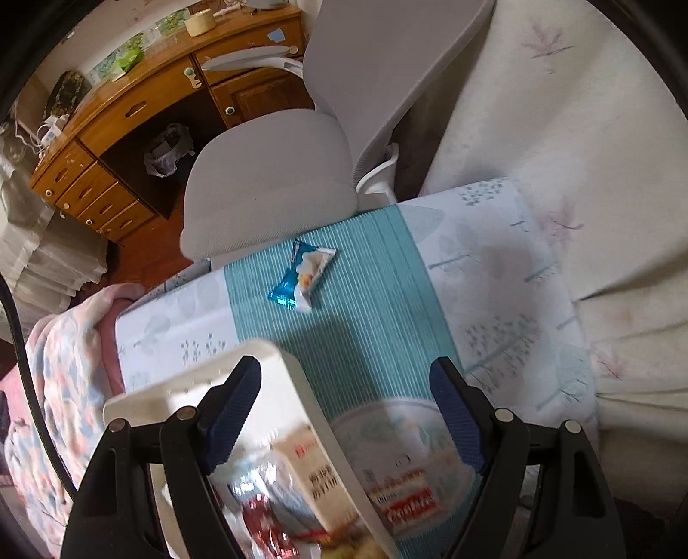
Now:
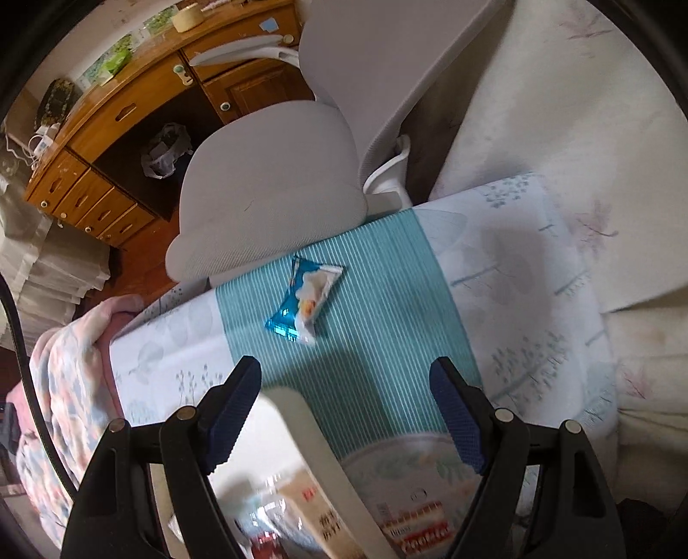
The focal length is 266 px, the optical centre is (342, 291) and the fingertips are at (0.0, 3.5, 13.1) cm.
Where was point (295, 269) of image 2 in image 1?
[295, 250]
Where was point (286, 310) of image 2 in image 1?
[287, 283]
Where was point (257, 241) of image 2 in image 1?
[261, 227]
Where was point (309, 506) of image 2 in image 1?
[301, 464]
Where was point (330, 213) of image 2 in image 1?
[326, 205]
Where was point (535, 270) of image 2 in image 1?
[506, 259]
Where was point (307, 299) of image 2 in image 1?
[306, 273]
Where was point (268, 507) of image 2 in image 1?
[261, 469]
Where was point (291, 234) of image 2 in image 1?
[290, 223]
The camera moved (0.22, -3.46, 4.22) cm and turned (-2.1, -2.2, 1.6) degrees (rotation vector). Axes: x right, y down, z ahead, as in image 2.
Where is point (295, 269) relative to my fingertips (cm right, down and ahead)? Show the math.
Match in image 1: (295, 250)
Lens distortion: small
With the camera's turn undone = (295, 250) rotated by (2.1, 2.2, -1.6) degrees = (304, 241)
Disparity in y = 241 - 269 = -28 px
Pixels from centre = 241 - 291 = -50 px
Depth = (focal length * move down - pixels from centre * move ahead) / disparity = (266 * (-3.46) - (-50) * 4.22) / (-28) = (-920.36 - (-211)) / (-28) = -709.36 / (-28) = 25.3 cm
Right of the camera ~ -4.6 cm
Down from the camera ~ -2.2 cm
From the fingertips = (right, down, depth) - fingertips = (-4.6, -2.2, 25.3) - (0.0, 3.5, 13.1) = (-4.6, -5.7, 12.2) cm
If I closed now, would that point be between the fingertips? no
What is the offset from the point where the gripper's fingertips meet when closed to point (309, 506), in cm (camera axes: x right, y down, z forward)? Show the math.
Match in image 1: (301, 464)
Lens distortion: too large to triangulate
Estimated depth ~ 17.8 cm
Right of the camera ~ -2.9 cm
Down from the camera ~ 19.2 cm
From the fingertips = (right, down, depth) - fingertips = (-2.9, 19.2, 17.8) - (0.0, 3.5, 13.1) = (-2.9, 15.7, 4.7) cm
If I closed now, would that point be between the fingertips? no
